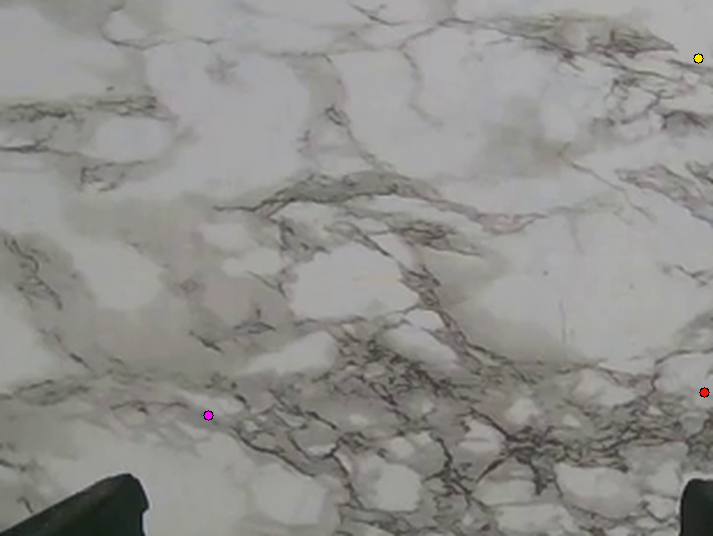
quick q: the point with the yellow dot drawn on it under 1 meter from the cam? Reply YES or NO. YES
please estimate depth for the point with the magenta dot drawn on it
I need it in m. 0.384
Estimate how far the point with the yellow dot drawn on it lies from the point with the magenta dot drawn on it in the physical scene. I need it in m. 0.341
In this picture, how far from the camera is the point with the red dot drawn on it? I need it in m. 0.411
